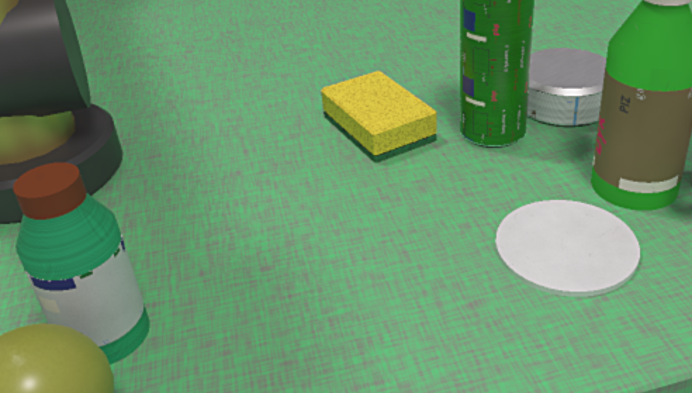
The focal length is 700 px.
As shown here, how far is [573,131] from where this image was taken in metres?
0.55

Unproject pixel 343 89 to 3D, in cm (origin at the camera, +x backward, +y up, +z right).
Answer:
(-57.8, 8.9, -0.1)

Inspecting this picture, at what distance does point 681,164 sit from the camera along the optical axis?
0.45m

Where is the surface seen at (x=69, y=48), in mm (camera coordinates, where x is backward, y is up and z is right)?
(-491, 102, -188)

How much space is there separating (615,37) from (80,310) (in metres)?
0.35

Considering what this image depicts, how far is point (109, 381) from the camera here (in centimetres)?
34.1

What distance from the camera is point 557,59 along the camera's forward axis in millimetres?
576

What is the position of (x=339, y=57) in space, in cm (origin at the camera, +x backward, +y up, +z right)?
(-69.6, 14.0, -0.6)

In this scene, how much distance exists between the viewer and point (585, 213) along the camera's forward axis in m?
0.46

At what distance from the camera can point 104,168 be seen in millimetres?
535

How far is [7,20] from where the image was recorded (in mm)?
461

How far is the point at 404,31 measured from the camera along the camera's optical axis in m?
0.73

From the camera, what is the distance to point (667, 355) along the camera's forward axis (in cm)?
36.4
